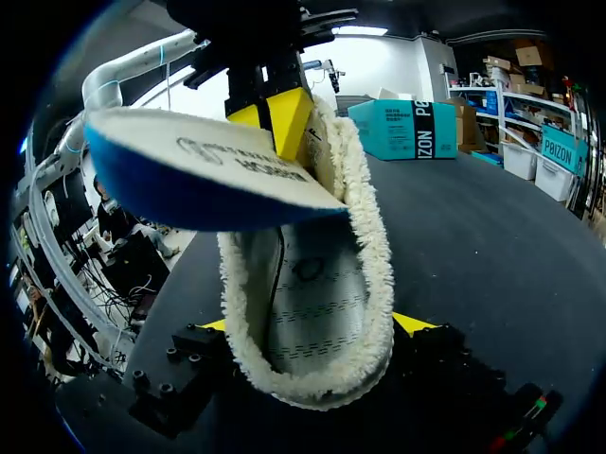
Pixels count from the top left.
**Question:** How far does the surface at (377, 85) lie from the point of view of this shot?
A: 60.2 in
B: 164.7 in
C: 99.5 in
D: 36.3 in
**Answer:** C

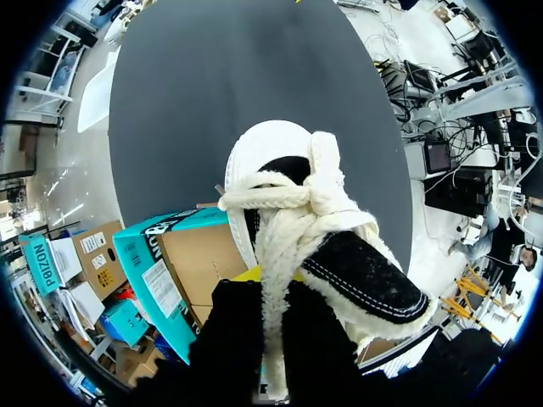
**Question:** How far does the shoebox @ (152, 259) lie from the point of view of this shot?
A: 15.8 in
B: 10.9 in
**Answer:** B

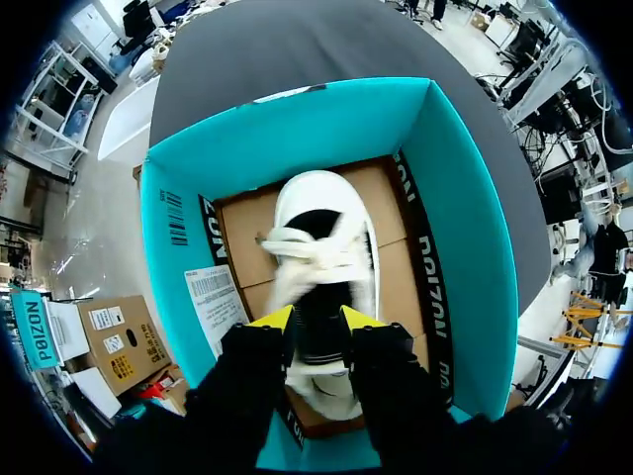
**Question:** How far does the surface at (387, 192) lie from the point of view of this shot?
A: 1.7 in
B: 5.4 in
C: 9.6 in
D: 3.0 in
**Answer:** C

